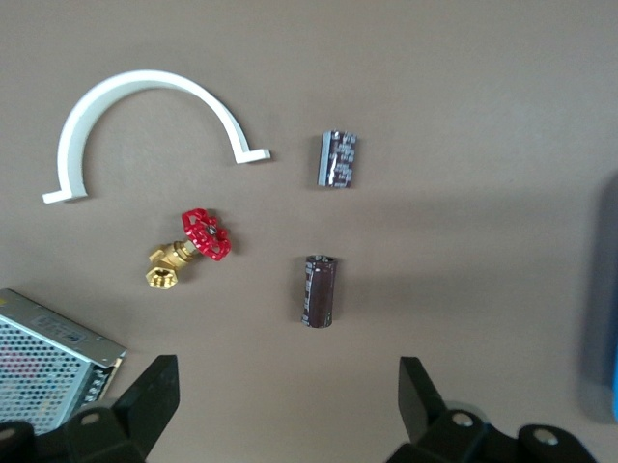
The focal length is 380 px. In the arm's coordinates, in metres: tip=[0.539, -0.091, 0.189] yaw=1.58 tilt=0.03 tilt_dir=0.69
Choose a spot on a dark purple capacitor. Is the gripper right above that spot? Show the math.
Dark purple capacitor: at (321, 267)
Spot straight below the gripper: (297, 277)
Offset right in the image ~ 0.022 m
Offset up in the image ~ 0.015 m
Image right, in the arm's axes = (cos(yaw), sin(yaw)) = (cos(1.58), sin(1.58)) = (-0.009, 1.000)
Image up, in the arm's axes = (-sin(yaw), cos(yaw)) = (-1.000, -0.009)
Move = offset right * image right + offset up * image up = 0.022 * (-0.009, 1.000) + 0.015 * (-1.000, -0.009) = (-0.015, 0.022) m
Goal = tip + move = (0.539, -0.091) + (-0.015, 0.022) = (0.524, -0.069) m
Distance to move = sqrt((-0.015)**2 + 0.022**2) = 0.027 m
Lined up (within 0.02 m)? 0.027 >= 0.02, so no
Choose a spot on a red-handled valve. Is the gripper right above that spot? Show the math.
Red-handled valve: at (209, 238)
Spot straight below the gripper: (297, 277)
Offset right in the image ~ -0.072 m
Offset up in the image ~ 0.044 m
Image right, in the arm's axes = (cos(yaw), sin(yaw)) = (cos(1.58), sin(1.58)) = (-0.009, 1.000)
Image up, in the arm's axes = (-sin(yaw), cos(yaw)) = (-1.000, -0.009)
Move = offset right * image right + offset up * image up = -0.072 * (-0.009, 1.000) + 0.044 * (-1.000, -0.009) = (-0.043, -0.072) m
Goal = tip + move = (0.539, -0.091) + (-0.043, -0.072) = (0.496, -0.163) m
Distance to move = sqrt((-0.043)**2 + (-0.072)**2) = 0.084 m
Lined up (within 0.02 m)? 0.084 >= 0.02, so no
